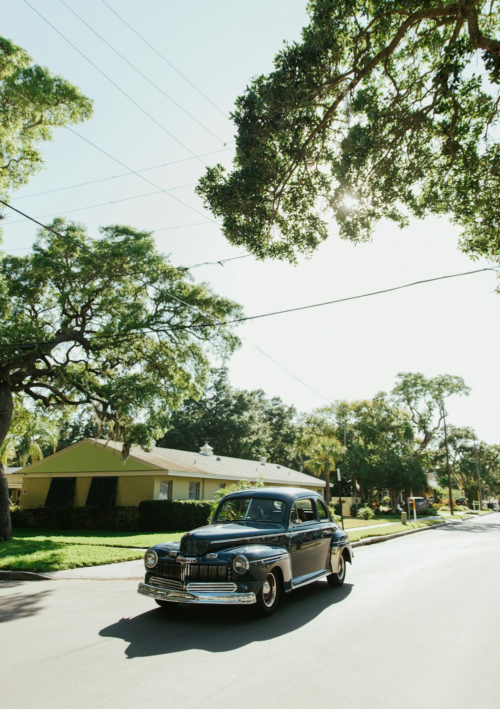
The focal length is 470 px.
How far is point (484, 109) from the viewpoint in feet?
31.6

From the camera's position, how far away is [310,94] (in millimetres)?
8602

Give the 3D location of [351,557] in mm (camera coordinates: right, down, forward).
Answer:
(2120, 4234, 9695)

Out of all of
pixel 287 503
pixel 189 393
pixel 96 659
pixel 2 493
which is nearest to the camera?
pixel 96 659

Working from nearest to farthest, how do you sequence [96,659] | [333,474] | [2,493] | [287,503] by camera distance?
[96,659]
[287,503]
[2,493]
[333,474]

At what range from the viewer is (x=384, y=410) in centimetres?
5409

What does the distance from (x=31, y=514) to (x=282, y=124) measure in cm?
2609

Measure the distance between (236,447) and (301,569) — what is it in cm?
4391

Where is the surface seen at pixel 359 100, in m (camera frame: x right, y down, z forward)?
(2.20, -5.10, 9.32)

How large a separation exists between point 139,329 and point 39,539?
896 centimetres

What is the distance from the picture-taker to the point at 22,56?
600 inches

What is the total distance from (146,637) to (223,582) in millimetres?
1129

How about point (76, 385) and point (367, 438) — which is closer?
point (76, 385)

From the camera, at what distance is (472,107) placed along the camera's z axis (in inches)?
377

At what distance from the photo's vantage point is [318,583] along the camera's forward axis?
9.54 meters

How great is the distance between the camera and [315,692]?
406 cm

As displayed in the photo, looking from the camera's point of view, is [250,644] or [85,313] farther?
[85,313]

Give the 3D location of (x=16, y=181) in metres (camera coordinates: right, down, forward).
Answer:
(-8.76, -6.49, 17.44)

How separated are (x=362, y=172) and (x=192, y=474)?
19.1m

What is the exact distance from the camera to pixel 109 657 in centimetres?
491

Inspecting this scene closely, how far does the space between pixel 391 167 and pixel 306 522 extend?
7.66 m

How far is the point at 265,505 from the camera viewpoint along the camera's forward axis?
8086 mm

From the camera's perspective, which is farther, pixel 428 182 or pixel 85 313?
pixel 85 313
